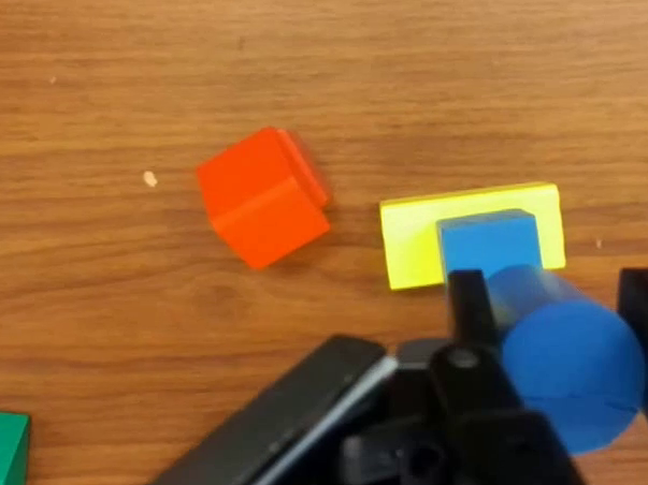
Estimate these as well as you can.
**Question:** From the camera's viewpoint, is the cylinder @ (572, 370) closer in than the square block @ (490, 240)? (yes/no)
**Answer:** Yes.

**Question:** what is distance between the cylinder @ (572, 370) and the square block @ (490, 240)
(in inches)
**Answer:** 3.8

**Question:** Looking at this photo, what's the depth of pixel (137, 201) in inches?
**Answer:** 12.2

**Question:** What's the z-distance of pixel (503, 368) from the camera in inches?
**Answer:** 4.9

